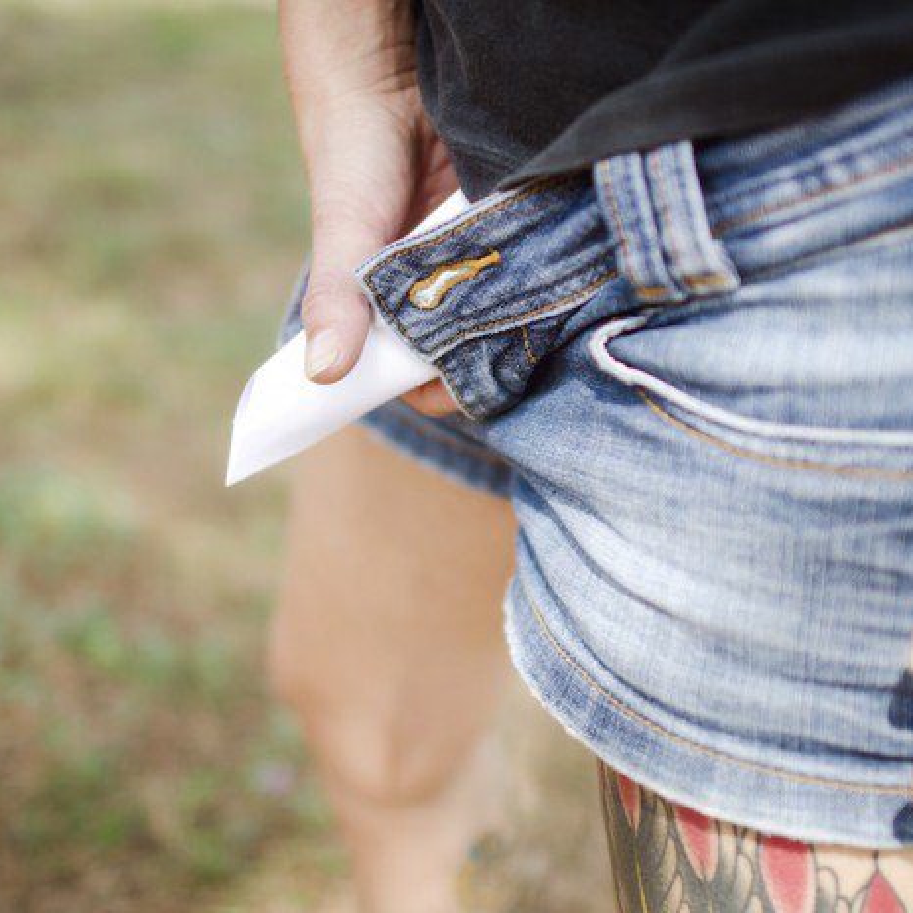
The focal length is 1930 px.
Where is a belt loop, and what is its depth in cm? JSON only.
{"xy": [661, 223], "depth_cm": 61.4}
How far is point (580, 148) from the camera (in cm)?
62.6
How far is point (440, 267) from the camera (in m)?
0.684
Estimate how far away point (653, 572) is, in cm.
64.6
